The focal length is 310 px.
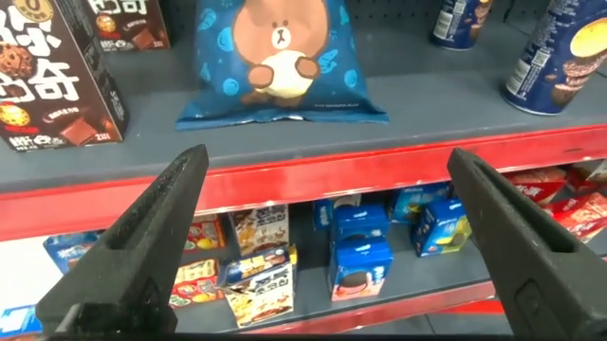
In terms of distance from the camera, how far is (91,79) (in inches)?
9.56

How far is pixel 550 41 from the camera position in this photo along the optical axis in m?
0.309

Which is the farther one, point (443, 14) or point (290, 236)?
point (290, 236)

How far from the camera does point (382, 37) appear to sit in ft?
1.588

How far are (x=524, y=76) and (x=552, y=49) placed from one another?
3.4 cm

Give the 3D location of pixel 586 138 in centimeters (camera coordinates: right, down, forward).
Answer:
(31.6, -3.5, 34.8)

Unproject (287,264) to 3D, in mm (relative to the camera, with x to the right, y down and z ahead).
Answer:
(-23, 143, 479)

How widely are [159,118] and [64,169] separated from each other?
0.306 ft

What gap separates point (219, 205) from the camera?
0.276m

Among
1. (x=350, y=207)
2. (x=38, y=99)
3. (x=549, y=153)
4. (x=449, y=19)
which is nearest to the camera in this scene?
(x=38, y=99)

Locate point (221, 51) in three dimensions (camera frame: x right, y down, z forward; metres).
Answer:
(-0.071, -0.104, 0.274)

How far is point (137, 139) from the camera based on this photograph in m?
0.292

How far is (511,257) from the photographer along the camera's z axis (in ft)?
0.282

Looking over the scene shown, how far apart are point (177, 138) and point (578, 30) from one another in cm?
38.6

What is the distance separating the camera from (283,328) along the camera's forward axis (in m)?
0.560

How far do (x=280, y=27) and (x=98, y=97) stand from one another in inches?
6.29

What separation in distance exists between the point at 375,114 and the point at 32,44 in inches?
11.29

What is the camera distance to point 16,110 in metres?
0.247

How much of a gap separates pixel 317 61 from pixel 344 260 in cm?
34.8

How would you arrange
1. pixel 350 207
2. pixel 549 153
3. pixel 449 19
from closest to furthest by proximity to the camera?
1. pixel 549 153
2. pixel 449 19
3. pixel 350 207

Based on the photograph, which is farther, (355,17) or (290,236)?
(290,236)

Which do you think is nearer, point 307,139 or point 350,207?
point 307,139

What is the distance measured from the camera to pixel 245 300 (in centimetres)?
49.2
